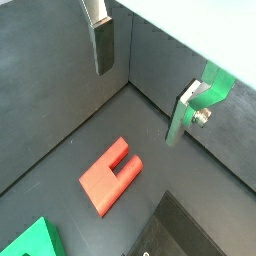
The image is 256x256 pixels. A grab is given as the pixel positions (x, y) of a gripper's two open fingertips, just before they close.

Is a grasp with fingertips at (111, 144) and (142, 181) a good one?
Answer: Yes

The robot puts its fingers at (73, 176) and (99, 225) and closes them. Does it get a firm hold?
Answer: No

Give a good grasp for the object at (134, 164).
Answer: [[98, 157], [127, 198]]

